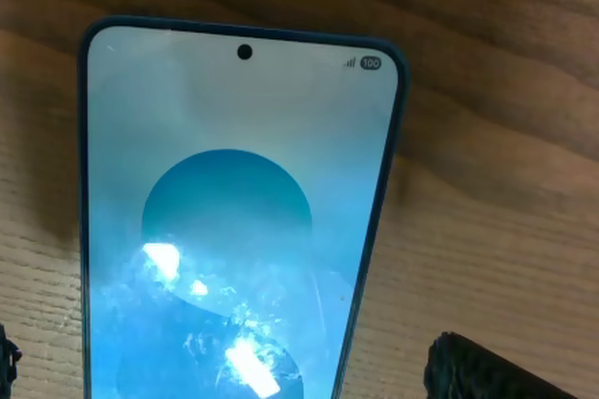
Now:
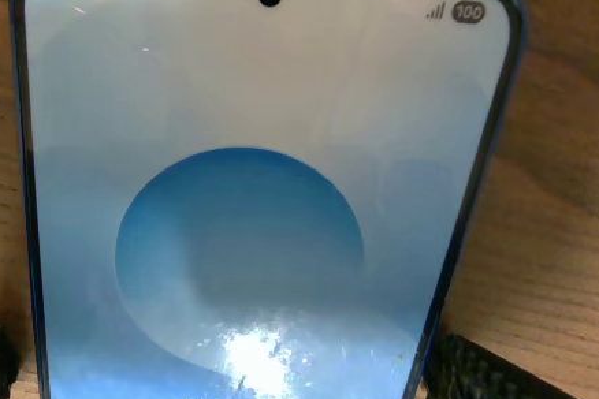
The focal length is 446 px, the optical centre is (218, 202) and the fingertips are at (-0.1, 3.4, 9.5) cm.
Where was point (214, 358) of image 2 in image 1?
[209, 301]
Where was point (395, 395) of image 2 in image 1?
[340, 328]
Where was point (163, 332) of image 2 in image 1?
[173, 282]
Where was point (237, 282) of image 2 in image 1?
[225, 243]
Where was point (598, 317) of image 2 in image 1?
[488, 274]
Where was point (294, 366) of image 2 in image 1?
[267, 307]
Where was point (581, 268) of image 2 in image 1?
[472, 237]
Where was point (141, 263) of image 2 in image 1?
[159, 228]
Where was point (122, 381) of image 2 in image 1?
[143, 321]
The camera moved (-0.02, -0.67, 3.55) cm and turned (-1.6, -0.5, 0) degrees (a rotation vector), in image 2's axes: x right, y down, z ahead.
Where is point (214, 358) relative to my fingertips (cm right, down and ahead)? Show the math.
Match in image 1: (209, 301)
Lens distortion: small
Corrected for the turn = (209, 301) rotated by (1.6, 0.5, 0) degrees = (213, 288)
Parallax in y = 288 - 358 = -70 px
Pixels from centre = 288 - 202 = 86 px
Depth = (focal length · move down - pixels from centre · move ahead) / parallax = (446 · (-0.67) - 86 · 3.55) / (-70) = (-298.82 - 305.3) / (-70) = -604.12 / (-70) = 8.6 cm
Right of the camera = (x - centre x) · depth / focal length = (214 - 218) · 8.6 / 446 = -0.1 cm
Down from the camera = (y - centre y) · depth / focal length = (358 - 202) · 8.6 / 446 = 3.0 cm
Offset = (right, down, depth) - fingertips = (-0.1, 3.0, 8.6) - (-0.1, 3.4, 9.5) = (0.0, -0.4, -0.9) cm
Between the fingers? yes
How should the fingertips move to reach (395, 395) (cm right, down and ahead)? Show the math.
Match in image 1: (340, 328)
Lens distortion: small
Corrected for the turn = (340, 328) rotated by (1.6, 0.5, 0) degrees = (343, 315)
Parallax in y = 315 - 395 = -80 px
Pixels from centre = 315 - 202 = 113 px
Depth = (focal length · move down - pixels from centre · move ahead) / parallax = (446 · (-0.67) - 113 · 3.55) / (-80) = (-298.82 - 401.15) / (-80) = -699.97 / (-80) = 8.7 cm
Right of the camera = (x - centre x) · depth / focal length = (395 - 218) · 8.7 / 446 = 3.5 cm
Down from the camera = (y - centre y) · depth / focal length = (395 - 202) · 8.7 / 446 = 3.8 cm
Offset = (right, down, depth) - fingertips = (3.5, 3.8, 8.7) - (-0.1, 3.4, 9.5) = (3.6, 0.4, -0.8) cm
Between the fingers? maybe
